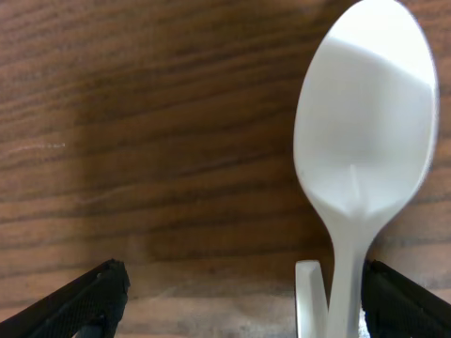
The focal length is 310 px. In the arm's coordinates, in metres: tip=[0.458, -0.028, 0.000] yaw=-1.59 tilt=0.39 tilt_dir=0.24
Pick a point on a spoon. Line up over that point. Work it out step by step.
Spoon: pixel (365, 130)
Going straight down, the gripper lands at: (238, 270)
Offset right in the image ~ 0.037 m
Offset up in the image ~ 0.046 m
Image right, in the arm's axes = (cos(yaw), sin(yaw)) = (cos(-1.59), sin(-1.59)) = (-0.019, -1.000)
Image up, in the arm's axes = (-sin(yaw), cos(yaw)) = (1.000, -0.019)
Move = offset right * image right + offset up * image up = 0.037 * (-0.019, -1.000) + 0.046 * (1.000, -0.019) = (0.045, -0.038) m
New position = tip + move = (0.458, -0.028) + (0.045, -0.038) = (0.503, -0.066) m
Length of the move = sqrt(0.045**2 + (-0.038)**2) = 0.059 m
Lined up before the move (within 0.02 m)? 0.059 >= 0.02, so no
